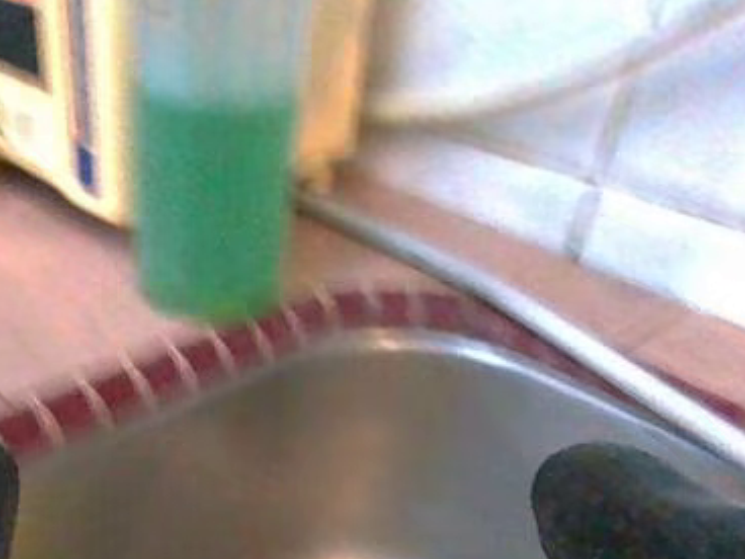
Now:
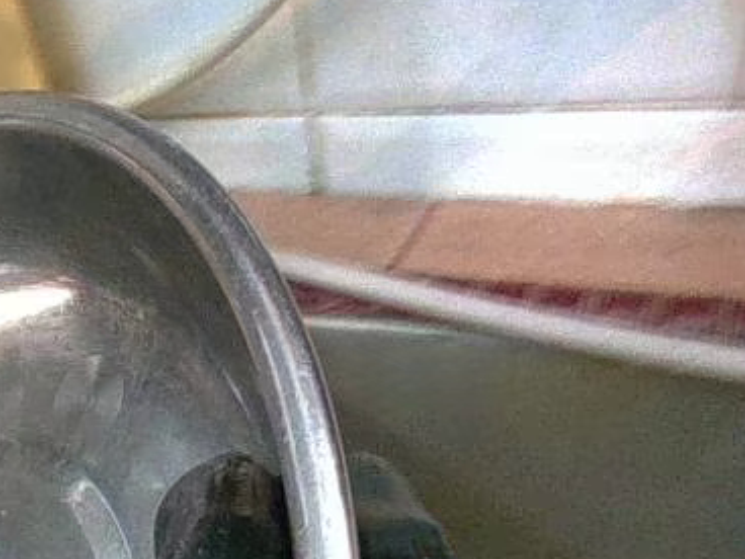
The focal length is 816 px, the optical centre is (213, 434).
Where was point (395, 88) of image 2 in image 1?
[691, 188]
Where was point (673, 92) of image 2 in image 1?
out of view
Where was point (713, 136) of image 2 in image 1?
out of view
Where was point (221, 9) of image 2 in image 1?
[553, 59]
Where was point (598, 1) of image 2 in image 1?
out of view
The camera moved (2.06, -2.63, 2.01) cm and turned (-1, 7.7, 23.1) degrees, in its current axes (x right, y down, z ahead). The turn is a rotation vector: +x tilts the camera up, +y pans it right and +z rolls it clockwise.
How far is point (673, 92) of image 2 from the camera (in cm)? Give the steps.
Match in image 1: out of view, so can't triangulate
Depth by eye ≈ 28.2 cm
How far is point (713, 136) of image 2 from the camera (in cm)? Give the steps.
Match in image 1: out of view, so can't triangulate
Depth by eye ≈ 28.4 cm
